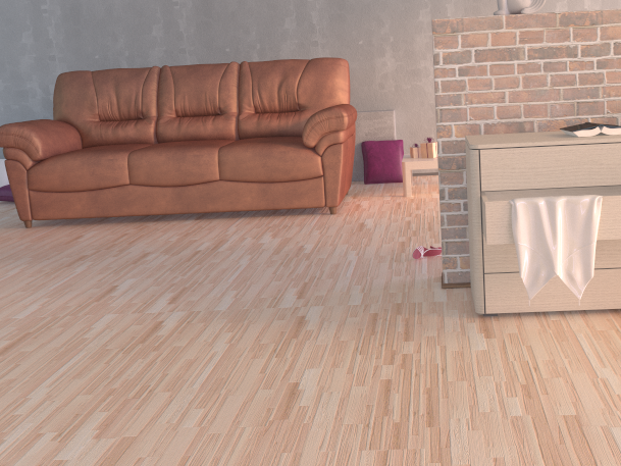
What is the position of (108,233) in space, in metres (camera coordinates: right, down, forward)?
(-1.18, 0.00, 5.45)

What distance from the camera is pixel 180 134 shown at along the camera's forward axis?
6.16 meters

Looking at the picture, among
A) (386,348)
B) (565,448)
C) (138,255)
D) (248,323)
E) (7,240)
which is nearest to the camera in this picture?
(565,448)

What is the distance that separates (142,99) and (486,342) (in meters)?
4.02

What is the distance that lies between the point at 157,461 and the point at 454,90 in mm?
1893

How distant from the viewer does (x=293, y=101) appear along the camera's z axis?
20.2ft

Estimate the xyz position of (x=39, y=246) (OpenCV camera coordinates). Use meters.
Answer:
(-1.50, 0.07, 5.17)

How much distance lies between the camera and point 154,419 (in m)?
2.46

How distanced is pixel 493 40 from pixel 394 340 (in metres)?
1.24

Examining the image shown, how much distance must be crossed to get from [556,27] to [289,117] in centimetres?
295

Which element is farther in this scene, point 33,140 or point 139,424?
point 33,140

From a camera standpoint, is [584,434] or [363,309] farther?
[363,309]

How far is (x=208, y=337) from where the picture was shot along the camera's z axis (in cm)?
318

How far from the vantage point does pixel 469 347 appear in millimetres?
2841

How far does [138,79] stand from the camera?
249 inches

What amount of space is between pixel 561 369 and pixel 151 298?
6.04 feet

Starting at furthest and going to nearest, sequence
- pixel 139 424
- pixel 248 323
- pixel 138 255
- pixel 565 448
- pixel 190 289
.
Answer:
pixel 138 255
pixel 190 289
pixel 248 323
pixel 139 424
pixel 565 448

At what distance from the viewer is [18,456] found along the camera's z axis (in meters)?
2.29

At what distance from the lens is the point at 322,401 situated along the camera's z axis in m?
2.49

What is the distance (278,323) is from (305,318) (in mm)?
104

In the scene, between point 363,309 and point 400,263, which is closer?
point 363,309

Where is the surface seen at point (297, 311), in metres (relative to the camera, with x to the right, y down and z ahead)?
(-0.05, 0.29, 3.42)

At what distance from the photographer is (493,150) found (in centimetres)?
302
